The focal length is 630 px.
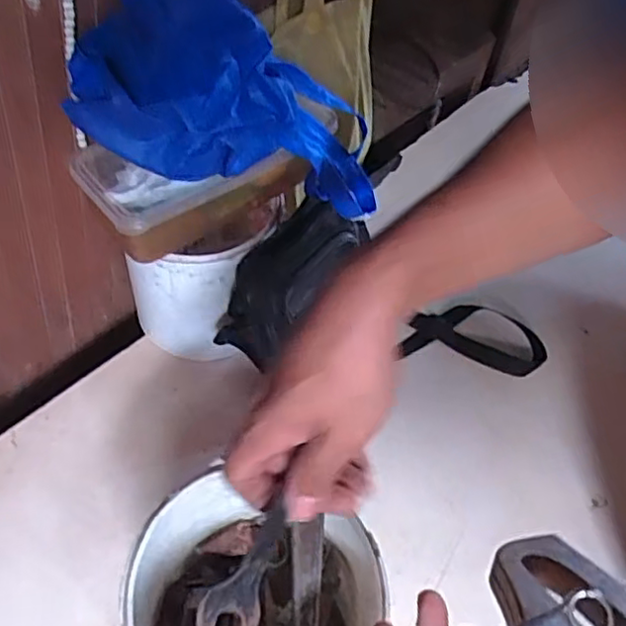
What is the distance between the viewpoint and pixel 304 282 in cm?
66.7

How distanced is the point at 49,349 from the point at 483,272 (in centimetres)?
62.2

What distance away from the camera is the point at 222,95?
507 mm

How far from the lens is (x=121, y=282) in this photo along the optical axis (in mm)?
848

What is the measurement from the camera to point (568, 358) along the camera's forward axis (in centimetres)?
85.1

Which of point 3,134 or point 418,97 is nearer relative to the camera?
point 3,134

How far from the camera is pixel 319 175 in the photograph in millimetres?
641

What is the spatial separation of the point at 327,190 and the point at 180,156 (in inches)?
7.37

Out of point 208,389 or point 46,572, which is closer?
point 46,572

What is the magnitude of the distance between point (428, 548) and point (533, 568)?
240 millimetres

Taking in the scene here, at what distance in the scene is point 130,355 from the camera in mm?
753

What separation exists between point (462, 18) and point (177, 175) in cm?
106.3

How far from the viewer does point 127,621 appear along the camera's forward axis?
43.0 cm

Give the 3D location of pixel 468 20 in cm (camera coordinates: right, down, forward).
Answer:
(34.0, -64.5, 135.8)

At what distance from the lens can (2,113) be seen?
20.50 inches

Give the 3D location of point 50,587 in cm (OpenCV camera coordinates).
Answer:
(-24.7, 25.6, 61.1)

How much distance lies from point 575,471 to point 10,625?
1.951ft

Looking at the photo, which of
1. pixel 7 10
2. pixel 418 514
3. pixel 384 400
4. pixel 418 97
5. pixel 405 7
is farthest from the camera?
pixel 405 7

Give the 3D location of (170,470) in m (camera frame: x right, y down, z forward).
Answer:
(-0.155, 0.168, 0.699)

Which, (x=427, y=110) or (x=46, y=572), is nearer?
(x=46, y=572)

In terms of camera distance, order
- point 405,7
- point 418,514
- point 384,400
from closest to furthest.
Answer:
point 384,400, point 418,514, point 405,7

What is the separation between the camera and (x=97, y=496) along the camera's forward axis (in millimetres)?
666

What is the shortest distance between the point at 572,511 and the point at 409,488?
0.173 meters
